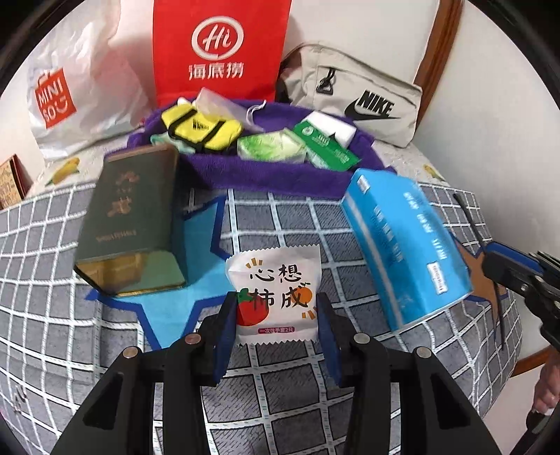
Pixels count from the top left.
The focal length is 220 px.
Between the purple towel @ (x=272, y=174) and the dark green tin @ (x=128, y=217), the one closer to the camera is the dark green tin.
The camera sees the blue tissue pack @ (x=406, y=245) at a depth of 151 millimetres.
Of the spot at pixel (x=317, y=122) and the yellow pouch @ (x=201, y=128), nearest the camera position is the yellow pouch @ (x=201, y=128).
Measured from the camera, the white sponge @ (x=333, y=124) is 296 millimetres away.
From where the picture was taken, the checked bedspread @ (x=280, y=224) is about 213 millimetres away.
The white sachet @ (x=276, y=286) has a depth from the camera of 116 millimetres.
